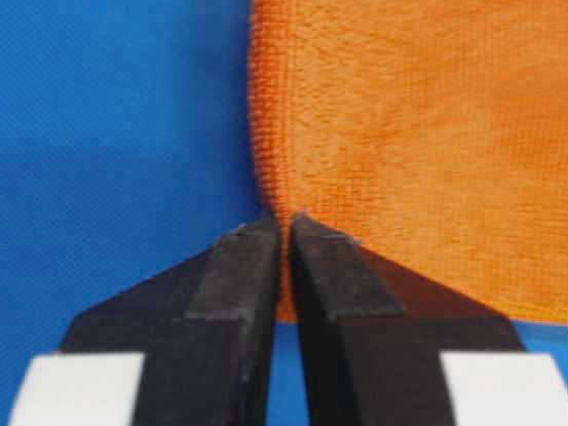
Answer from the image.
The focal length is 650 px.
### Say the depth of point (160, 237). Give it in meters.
Looks like 0.171 meters.

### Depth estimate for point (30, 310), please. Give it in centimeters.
It's about 16.9 centimeters away.

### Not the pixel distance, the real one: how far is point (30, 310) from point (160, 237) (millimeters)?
About 39 millimeters apart.

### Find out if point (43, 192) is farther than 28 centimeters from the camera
no

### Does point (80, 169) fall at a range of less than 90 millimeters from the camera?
no

